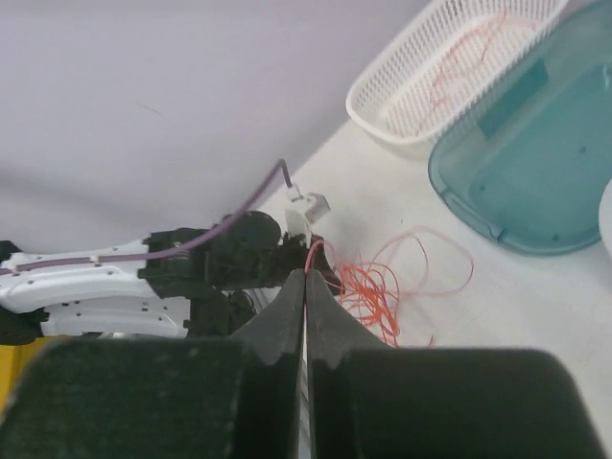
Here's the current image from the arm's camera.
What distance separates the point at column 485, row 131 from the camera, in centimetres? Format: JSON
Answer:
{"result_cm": 57.5}
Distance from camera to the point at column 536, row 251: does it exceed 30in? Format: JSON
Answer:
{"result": false}
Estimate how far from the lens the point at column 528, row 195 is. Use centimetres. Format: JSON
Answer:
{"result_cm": 53.1}
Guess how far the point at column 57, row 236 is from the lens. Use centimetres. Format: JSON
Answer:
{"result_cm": 75.5}
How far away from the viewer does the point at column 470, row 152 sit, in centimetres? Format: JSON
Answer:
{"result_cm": 58.0}
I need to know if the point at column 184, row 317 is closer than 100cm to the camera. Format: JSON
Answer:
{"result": true}
